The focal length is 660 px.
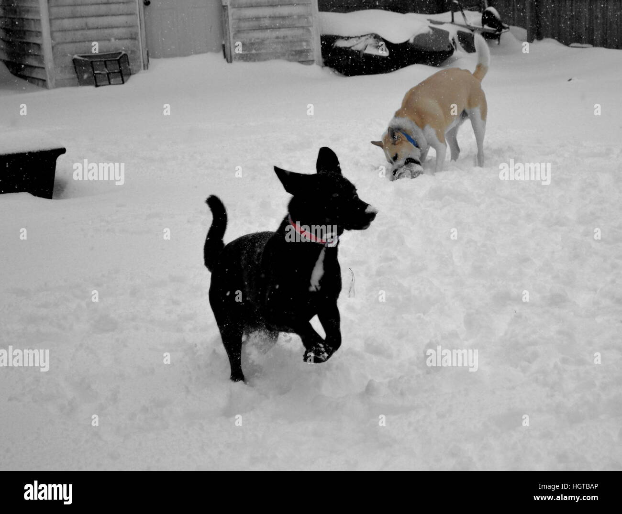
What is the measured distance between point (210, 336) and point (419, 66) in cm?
1192

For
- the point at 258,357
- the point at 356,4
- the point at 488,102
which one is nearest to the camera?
the point at 258,357

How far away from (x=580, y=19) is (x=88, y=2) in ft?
38.6

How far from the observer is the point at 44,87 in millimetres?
14508

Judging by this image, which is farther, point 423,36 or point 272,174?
point 423,36

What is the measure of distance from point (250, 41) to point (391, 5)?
4823 mm

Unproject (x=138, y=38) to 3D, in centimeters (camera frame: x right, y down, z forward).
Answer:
(-372, -473, 1433)

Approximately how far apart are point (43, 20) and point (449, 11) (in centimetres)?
1061

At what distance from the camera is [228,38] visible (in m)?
14.7

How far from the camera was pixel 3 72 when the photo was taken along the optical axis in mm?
15984

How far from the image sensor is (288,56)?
1499 centimetres

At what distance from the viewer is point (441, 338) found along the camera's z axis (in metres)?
3.90

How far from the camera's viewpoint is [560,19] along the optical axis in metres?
17.2

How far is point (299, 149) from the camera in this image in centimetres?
848

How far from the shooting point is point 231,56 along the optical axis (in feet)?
48.5

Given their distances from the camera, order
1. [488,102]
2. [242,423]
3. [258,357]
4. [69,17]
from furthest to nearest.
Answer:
1. [69,17]
2. [488,102]
3. [258,357]
4. [242,423]

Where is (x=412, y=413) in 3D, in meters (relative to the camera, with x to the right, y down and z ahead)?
(0.48, 0.74, 3.16)

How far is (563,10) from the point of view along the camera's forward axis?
17000mm

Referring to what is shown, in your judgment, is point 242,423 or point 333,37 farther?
point 333,37

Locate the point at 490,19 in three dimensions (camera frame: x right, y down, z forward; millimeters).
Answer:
(4526, -6007, 16766)

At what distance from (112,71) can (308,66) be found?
4.24m

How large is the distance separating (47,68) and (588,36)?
1280 cm

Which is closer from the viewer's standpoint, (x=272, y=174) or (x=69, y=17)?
(x=272, y=174)
